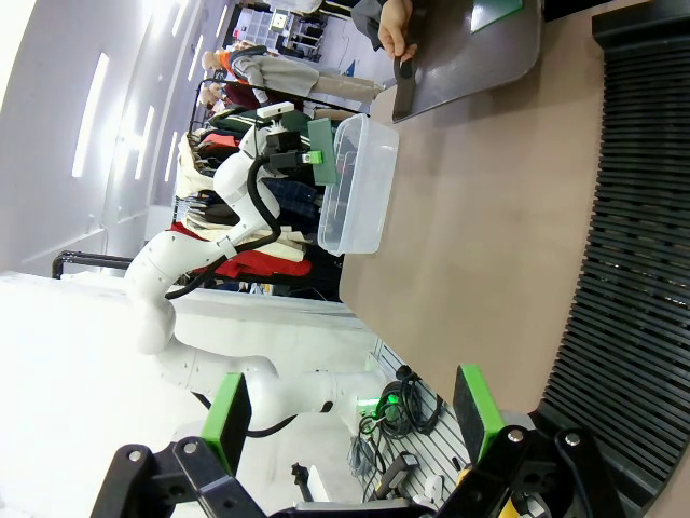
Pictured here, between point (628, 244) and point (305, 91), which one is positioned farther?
point (305, 91)

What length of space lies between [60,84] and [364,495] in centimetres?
291.4

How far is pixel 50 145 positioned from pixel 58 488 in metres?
2.29

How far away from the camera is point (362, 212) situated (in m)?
0.84

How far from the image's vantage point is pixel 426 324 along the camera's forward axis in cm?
66.6

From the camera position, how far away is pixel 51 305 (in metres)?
1.57

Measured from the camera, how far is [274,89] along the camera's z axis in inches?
107.63

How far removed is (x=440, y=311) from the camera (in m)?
0.63

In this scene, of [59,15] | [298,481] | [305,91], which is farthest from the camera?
[305,91]

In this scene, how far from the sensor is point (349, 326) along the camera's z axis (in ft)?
6.95

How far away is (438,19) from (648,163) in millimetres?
500

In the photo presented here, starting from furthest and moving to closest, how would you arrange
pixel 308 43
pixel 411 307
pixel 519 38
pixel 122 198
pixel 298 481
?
pixel 308 43 > pixel 122 198 > pixel 298 481 > pixel 411 307 > pixel 519 38

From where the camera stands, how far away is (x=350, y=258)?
1062 millimetres

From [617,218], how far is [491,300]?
22.4 cm

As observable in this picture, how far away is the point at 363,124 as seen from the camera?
802 mm

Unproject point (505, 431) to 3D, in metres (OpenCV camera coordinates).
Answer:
(0.043, 0.044, 0.093)

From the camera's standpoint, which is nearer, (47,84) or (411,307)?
(411,307)

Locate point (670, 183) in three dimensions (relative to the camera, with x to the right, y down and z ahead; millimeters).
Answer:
(298, -77, 262)

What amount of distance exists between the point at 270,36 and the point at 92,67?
4389 mm

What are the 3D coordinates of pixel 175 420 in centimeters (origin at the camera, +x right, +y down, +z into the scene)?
(-92.7, 82.9, 187.7)

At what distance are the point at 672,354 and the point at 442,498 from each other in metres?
0.64

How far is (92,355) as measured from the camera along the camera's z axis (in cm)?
168.4

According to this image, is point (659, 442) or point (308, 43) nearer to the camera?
point (659, 442)
